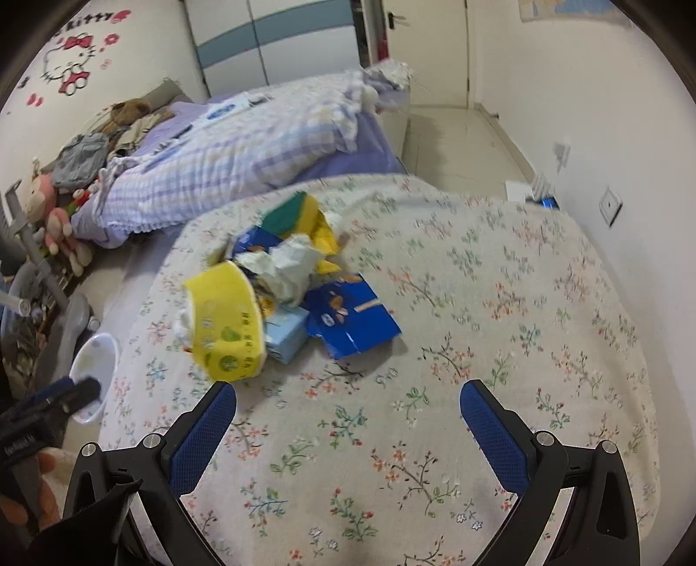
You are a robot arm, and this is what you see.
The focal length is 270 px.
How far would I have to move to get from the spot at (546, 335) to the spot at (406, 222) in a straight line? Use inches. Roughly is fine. ~9 inches
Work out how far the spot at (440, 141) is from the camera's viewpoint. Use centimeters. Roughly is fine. ~134 centimeters
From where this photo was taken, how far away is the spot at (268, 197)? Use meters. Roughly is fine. ~0.42 meters
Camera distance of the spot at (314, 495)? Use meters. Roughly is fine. ~0.19 meters
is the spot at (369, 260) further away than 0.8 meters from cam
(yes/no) no
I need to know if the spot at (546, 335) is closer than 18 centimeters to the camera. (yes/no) no
